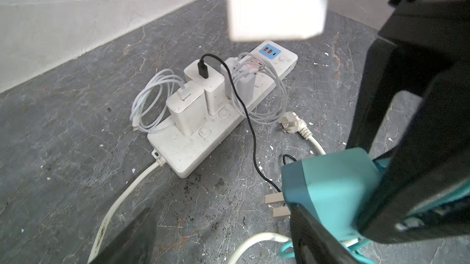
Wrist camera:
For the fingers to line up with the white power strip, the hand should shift 54 mm to the left.
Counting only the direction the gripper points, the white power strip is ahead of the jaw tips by 137 mm.
